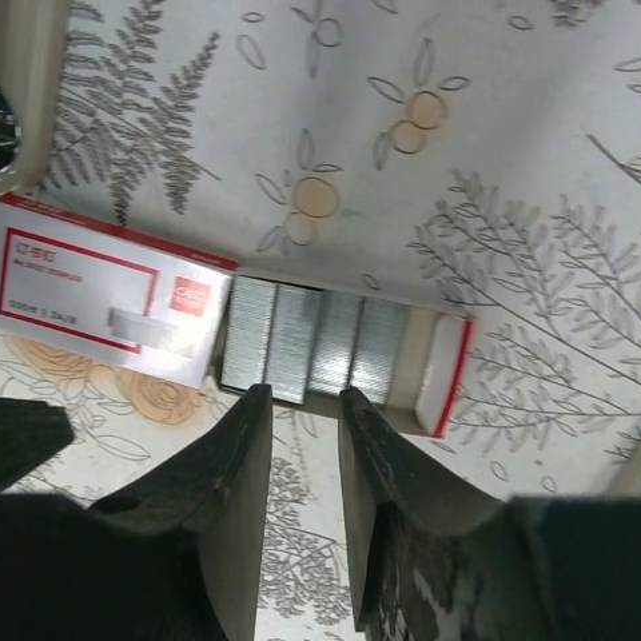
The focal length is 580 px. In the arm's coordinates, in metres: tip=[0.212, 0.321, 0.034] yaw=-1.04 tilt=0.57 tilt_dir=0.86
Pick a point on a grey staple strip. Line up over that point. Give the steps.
Grey staple strip: pixel (331, 366)
Going straight down, the gripper lands at: (319, 366)
Error right in the image ≈ 0.004 m
Error up in the image ≈ 0.000 m
Image right, in the arm's axes = (cos(yaw), sin(yaw)) = (cos(-1.04), sin(-1.04)) = (0.506, -0.862)
Image up, in the arm's axes = (-sin(yaw), cos(yaw)) = (0.862, 0.506)
Move = error right × image right + error up × image up = 0.004 × (0.506, -0.862) + 0.000 × (0.862, 0.506) = (0.002, -0.003) m
New position = tip + move = (0.212, 0.321) + (0.002, -0.003) = (0.214, 0.318) m
Length of the move = √(0.002² + (-0.003)²) = 0.004 m
Lined up before moving (within 0.02 m)? 0.004 < 0.02, so yes
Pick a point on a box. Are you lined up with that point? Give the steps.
Box: pixel (95, 287)
Going straight down, the gripper lands at: (319, 366)
Error right in the image ≈ -0.062 m
Error up in the image ≈ 0.023 m
Image right, in the arm's axes = (cos(yaw), sin(yaw)) = (cos(-1.04), sin(-1.04)) = (0.506, -0.862)
Image up, in the arm's axes = (-sin(yaw), cos(yaw)) = (0.862, 0.506)
Move = error right × image right + error up × image up = -0.062 × (0.506, -0.862) + 0.023 × (0.862, 0.506) = (-0.012, 0.065) m
New position = tip + move = (0.212, 0.321) + (-0.012, 0.065) = (0.200, 0.386) m
Length of the move = √((-0.012)² + 0.065²) = 0.066 m
Lined up (within 0.02 m)? 0.066 ≥ 0.02, so no
